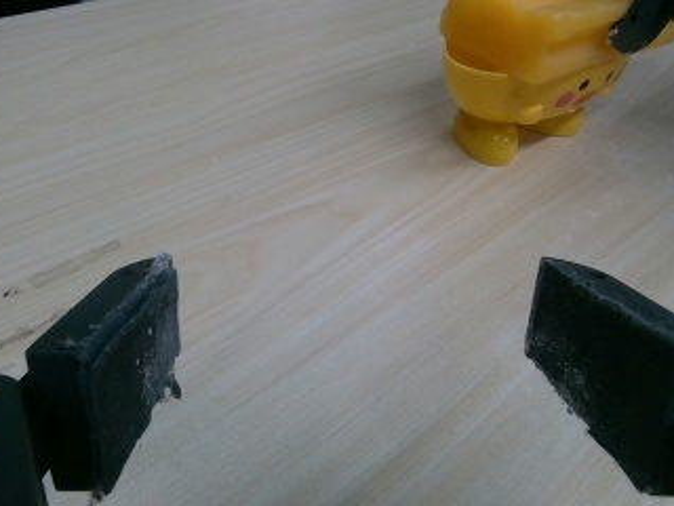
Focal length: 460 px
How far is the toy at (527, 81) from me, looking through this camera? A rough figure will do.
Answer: Estimated at 22 centimetres.
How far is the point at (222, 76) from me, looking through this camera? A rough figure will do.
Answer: Estimated at 33 centimetres.
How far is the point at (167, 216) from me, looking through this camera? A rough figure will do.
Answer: Estimated at 23 centimetres.
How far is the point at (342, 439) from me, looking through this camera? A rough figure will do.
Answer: Estimated at 16 centimetres.
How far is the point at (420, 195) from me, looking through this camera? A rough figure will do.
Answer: Estimated at 25 centimetres.
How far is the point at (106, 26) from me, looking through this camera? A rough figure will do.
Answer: Estimated at 37 centimetres.
